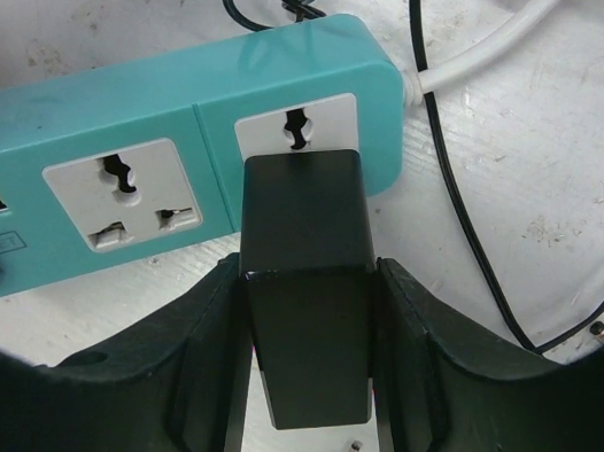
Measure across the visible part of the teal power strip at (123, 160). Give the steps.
Actual size ≈ 5.5 cm
Endpoints: (103, 68), (145, 256)
Apparent size = √((145 − 103)² + (256 − 68)²) = 193 px
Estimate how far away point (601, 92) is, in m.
0.171
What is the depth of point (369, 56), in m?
0.129
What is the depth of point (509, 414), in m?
0.047
